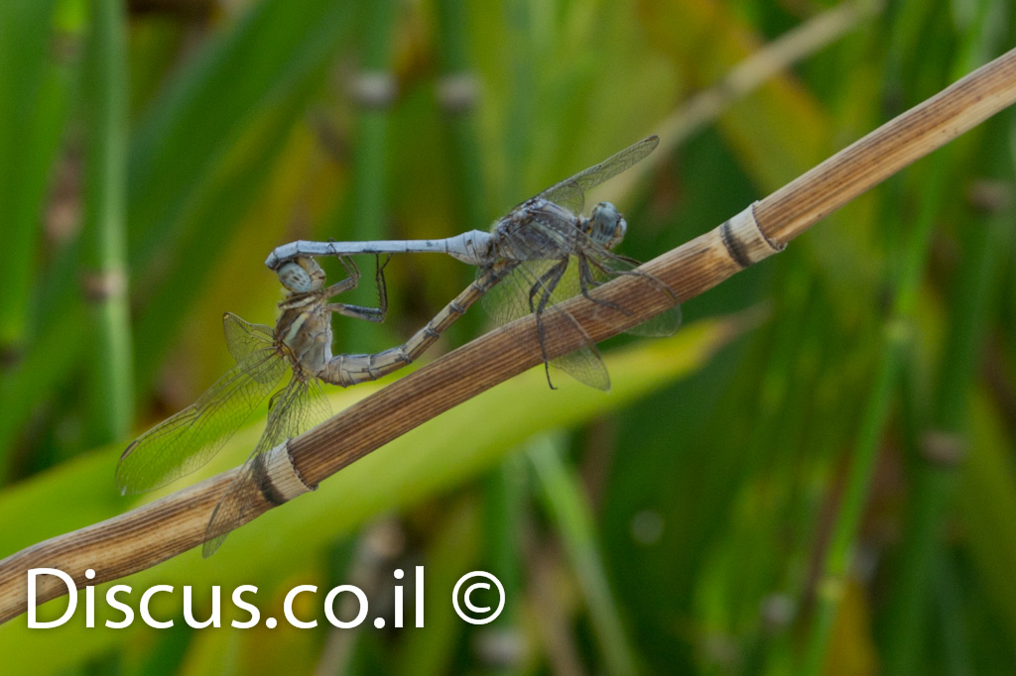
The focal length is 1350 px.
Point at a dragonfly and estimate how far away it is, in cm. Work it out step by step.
Location: (534, 267)
Edges: (265, 264), (659, 280)
Size in pixels = sqrt((659 - 265)^2 + (280 - 264)^2) = 394 px
Actual size: about 4.5 cm
Distance = focal length * actual size / size in pixels = 1350 * 4.5 / 394 = 15.4 cm
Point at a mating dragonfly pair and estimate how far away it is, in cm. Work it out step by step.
Location: (304, 327)
Edges: (117, 469), (658, 140)
Size in pixels = sqrt((658 - 117)^2 + (469 - 140)^2) = 633 px
Actual size: about 7.3 cm
Distance = focal length * actual size / size in pixels = 1350 * 7.3 / 633 = 15.6 cm
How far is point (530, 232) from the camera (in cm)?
15.5
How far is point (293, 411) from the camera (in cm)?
15.3
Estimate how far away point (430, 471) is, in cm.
18.9
